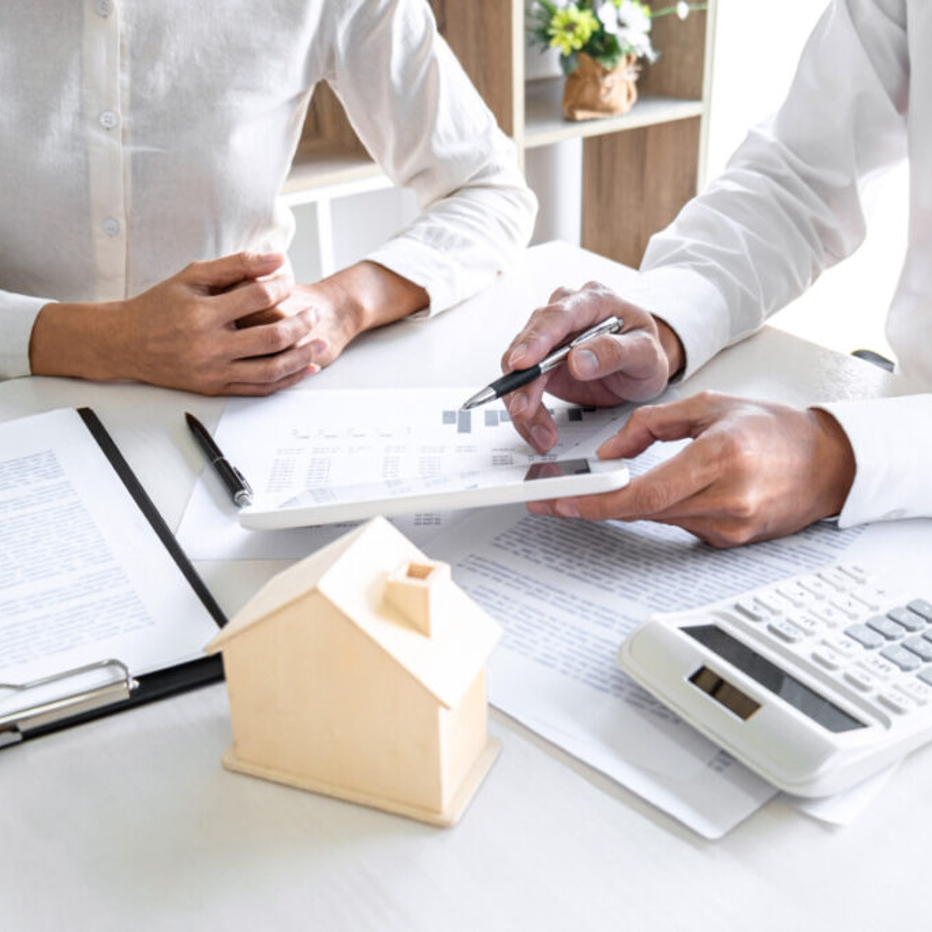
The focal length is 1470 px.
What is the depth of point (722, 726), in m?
0.644
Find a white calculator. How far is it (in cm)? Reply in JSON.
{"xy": [819, 674], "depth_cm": 65.4}
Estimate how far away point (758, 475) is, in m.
0.773
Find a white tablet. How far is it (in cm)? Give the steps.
Position in the image: (434, 493)
Endpoints: (239, 516), (625, 471)
Size in the image = √((625 − 239)² + (516 − 471)²) = 389 px
Physical size ≈ 19.6 cm
Depth = focal length × physical size / size in the image = 1470 × 19.6 / 389 = 74.1 cm
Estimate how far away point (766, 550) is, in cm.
79.2
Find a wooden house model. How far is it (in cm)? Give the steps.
Position in the image: (362, 678)
Endpoints: (279, 575), (466, 807)
Size in the image = √((466 − 279)² + (807 − 575)²) = 298 px
Physical size ≈ 12.4 cm
Depth = focal length × physical size / size in the image = 1470 × 12.4 / 298 = 61.2 cm
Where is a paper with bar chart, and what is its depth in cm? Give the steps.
Position in the image: (362, 455)
Endpoints: (190, 497), (627, 408)
Size in the image = √((627 − 190)² + (497 − 408)²) = 446 px
Physical size ≈ 26.6 cm
Depth = focal length × physical size / size in the image = 1470 × 26.6 / 446 = 87.7 cm
